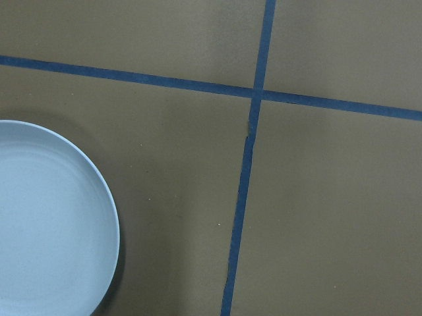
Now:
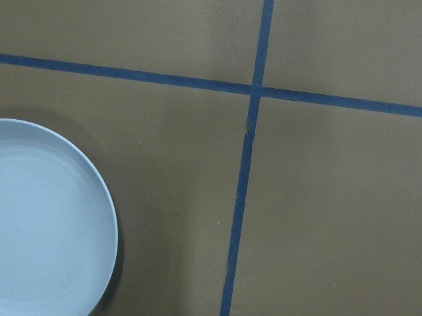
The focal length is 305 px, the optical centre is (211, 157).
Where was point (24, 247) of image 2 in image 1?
[26, 248]
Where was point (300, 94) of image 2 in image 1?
[300, 97]
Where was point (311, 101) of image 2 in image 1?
[311, 104]
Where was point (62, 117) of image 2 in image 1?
[64, 119]
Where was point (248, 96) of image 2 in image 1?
[249, 99]
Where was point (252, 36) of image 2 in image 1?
[253, 40]
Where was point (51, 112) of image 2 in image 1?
[54, 114]
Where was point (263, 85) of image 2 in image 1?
[264, 88]
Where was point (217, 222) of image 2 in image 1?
[218, 224]
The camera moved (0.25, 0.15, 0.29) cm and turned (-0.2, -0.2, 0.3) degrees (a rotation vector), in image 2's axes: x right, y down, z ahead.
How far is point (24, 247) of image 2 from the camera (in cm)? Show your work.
In image 1: (26, 248)
Lens distortion: small
With the camera's turn undone = (26, 248) rotated by (0.2, 0.2, -0.3) degrees = (28, 248)
Shift in x = 28 − 24 = 4 px, too small to triangulate
Depth by eye ≈ 32.2 cm
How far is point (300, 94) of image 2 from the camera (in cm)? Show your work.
In image 1: (300, 97)
Lens distortion: small
With the camera's turn undone = (300, 97) rotated by (0.2, 0.2, -0.3) degrees = (301, 95)
Shift in x = 301 − 300 = 1 px, too small to triangulate
Depth by eye ≈ 31.6 cm
